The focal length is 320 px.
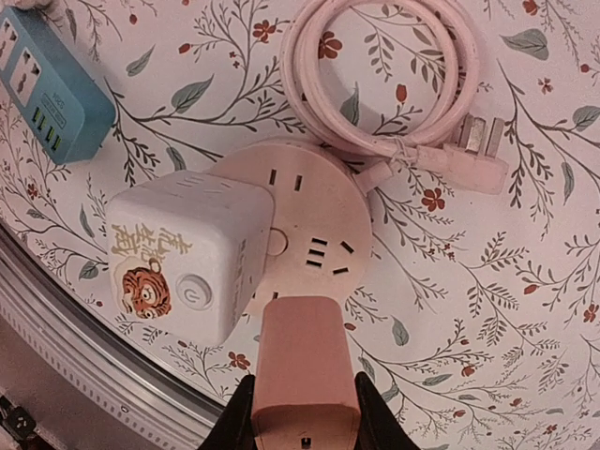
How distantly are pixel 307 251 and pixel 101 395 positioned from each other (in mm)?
334

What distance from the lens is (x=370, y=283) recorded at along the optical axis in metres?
0.195

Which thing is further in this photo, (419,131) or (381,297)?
(381,297)

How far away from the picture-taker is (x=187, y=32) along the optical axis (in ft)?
0.527

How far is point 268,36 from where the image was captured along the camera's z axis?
0.157 meters

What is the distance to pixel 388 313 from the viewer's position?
0.200 metres

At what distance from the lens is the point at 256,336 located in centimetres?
22.1

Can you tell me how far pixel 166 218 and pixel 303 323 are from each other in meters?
0.057

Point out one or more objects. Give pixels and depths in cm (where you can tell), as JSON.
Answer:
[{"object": "blue power strip", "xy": [52, 89], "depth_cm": 15.2}, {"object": "white cube", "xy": [183, 258], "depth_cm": 10.5}, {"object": "pink coiled cable", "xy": [375, 142]}, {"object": "plug", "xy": [305, 361], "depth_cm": 7.7}]

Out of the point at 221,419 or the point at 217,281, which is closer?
the point at 221,419

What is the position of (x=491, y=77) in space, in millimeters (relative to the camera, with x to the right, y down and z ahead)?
(106, -81, 144)

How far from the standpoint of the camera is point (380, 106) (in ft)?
0.528

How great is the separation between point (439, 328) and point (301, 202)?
0.133 metres

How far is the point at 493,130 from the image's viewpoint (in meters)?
0.149

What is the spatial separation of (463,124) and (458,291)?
105 mm

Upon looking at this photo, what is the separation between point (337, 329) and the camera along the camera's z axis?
8.9 cm

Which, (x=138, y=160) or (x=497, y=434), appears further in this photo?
(x=497, y=434)

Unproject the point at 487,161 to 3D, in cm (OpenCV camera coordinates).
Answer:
(8.6, -2.8, 12.8)
